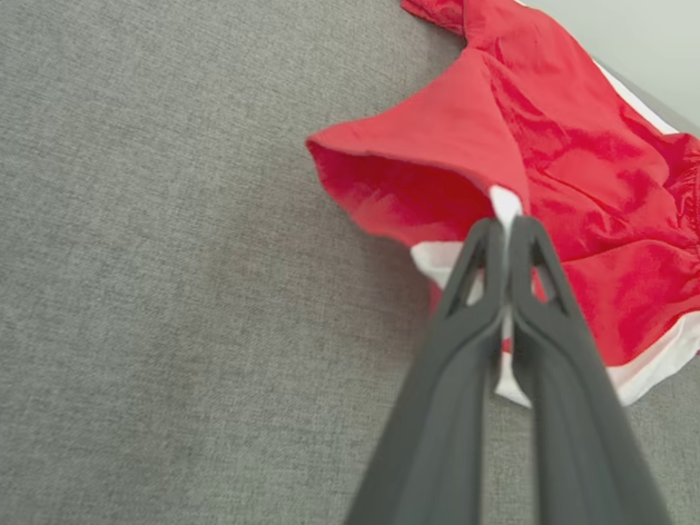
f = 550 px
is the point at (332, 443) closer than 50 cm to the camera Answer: Yes.
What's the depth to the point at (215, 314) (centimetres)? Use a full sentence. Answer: Measured from the camera, the point at (215, 314) is 19.1 cm away.
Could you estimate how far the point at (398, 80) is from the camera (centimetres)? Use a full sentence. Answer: By my estimate, the point at (398, 80) is 27.0 cm from the camera.
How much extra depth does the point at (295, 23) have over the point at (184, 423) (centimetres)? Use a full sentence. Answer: Along the optical axis, the point at (295, 23) is offset behind the point at (184, 423) by 7.7 cm.
